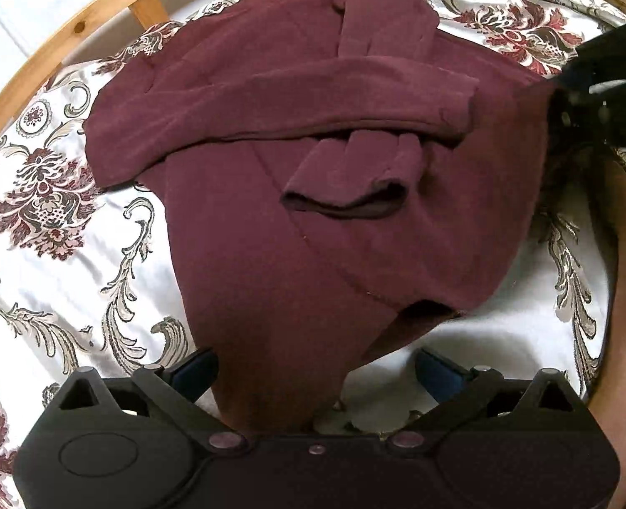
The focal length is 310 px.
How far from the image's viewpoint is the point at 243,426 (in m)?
0.150

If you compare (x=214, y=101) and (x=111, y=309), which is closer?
(x=111, y=309)

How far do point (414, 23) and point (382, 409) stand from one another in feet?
1.223

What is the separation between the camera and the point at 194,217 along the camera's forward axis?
0.224 m

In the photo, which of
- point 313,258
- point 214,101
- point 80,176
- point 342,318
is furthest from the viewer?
point 80,176

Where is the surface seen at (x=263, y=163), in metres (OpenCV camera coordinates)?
(-0.039, -0.072, 0.238)

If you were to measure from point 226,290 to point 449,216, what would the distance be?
0.143 metres

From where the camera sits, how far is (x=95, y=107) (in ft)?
1.042

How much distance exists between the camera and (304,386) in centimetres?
15.1

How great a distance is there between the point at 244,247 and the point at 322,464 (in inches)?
6.48

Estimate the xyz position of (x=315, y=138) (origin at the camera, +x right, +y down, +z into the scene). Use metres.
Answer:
(0.002, -0.092, 0.237)

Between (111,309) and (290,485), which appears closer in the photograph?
(290,485)

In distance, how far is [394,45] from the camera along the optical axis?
251mm

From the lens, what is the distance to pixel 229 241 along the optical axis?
0.679 feet

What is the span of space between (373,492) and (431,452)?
16mm

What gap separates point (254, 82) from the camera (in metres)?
0.230

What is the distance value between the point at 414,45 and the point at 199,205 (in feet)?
0.847

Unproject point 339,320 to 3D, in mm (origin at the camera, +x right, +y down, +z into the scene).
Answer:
(14, 35, 162)

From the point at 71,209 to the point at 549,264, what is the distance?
0.416 m

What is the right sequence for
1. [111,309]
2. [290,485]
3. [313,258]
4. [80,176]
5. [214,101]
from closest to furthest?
[290,485]
[313,258]
[111,309]
[214,101]
[80,176]

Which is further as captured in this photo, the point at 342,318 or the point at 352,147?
the point at 352,147

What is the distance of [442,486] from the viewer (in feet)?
0.134

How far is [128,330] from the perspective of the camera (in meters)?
0.203
